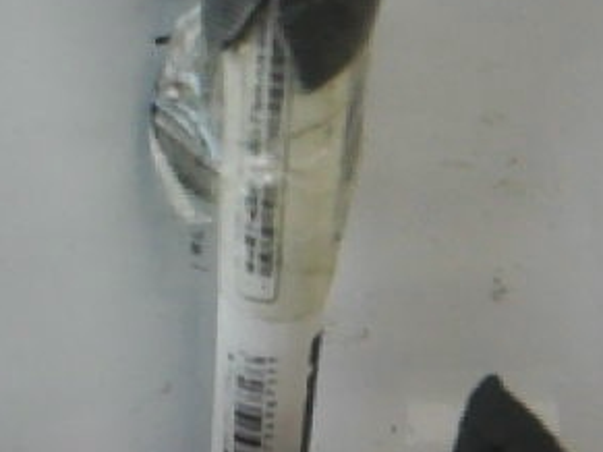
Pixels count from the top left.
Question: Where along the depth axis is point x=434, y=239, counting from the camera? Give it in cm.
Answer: 16.0 cm

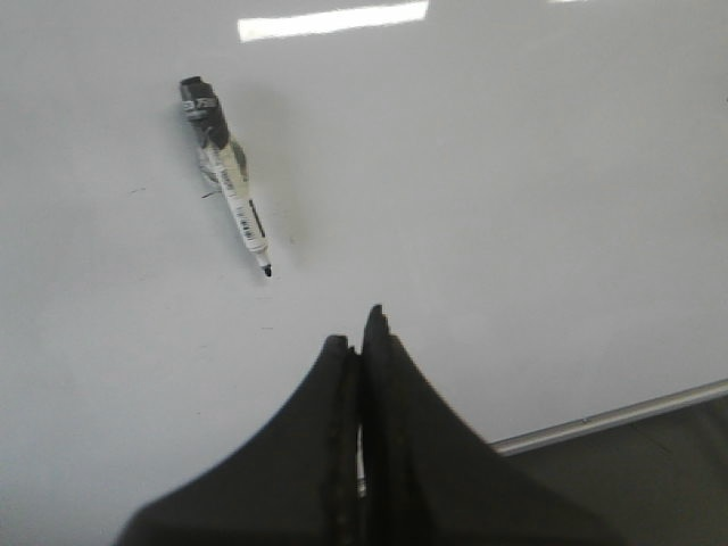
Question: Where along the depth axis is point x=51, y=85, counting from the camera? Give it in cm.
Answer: 33.0 cm

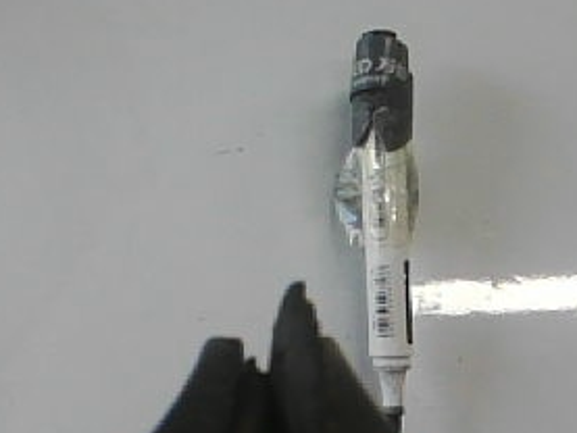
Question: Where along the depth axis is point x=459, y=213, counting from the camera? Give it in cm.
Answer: 37.0 cm

